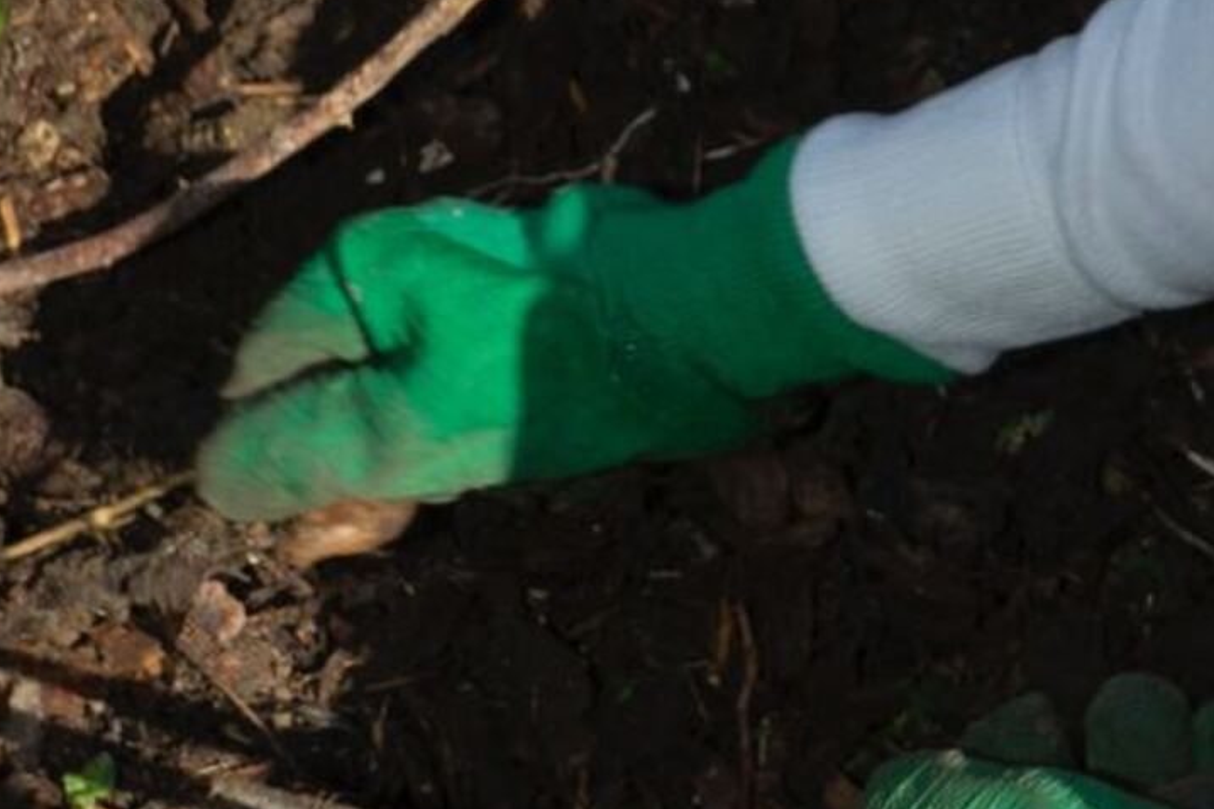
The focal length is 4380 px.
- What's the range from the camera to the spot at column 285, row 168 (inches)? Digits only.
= 36.9
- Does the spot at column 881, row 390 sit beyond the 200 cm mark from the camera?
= No.
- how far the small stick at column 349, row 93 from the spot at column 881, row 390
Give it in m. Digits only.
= 0.127
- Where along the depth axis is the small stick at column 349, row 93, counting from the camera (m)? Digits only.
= 0.917
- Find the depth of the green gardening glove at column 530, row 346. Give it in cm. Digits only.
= 89.0
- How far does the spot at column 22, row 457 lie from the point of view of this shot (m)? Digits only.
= 0.930
